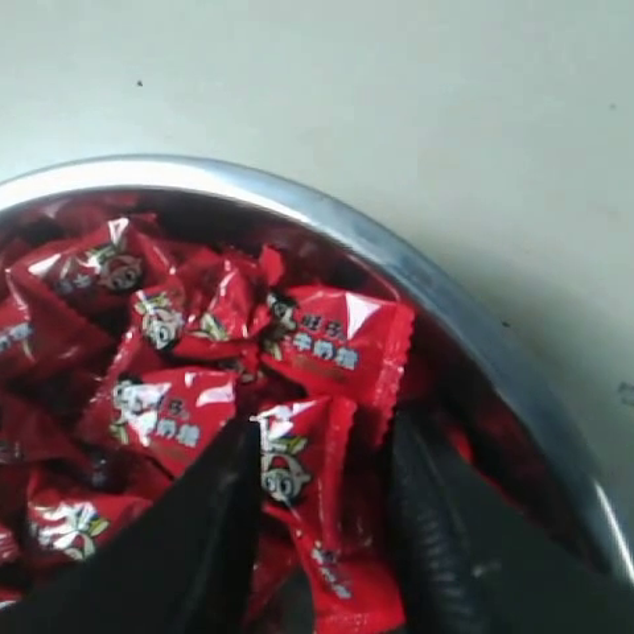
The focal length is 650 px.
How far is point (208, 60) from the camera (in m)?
0.196
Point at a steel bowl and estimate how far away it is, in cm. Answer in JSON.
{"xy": [208, 198], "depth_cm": 14.2}
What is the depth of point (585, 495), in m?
0.108
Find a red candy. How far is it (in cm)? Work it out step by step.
Location: (340, 342)
Endpoints: (264, 346), (399, 378)
Size in pixels = √((399 − 264)² + (378 − 346)²) = 139 px
True size ≈ 3.0 cm
Depth = focal length × true size / size in pixels = 650 × 3.0 / 139 = 14.0 cm
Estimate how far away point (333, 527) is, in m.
0.130
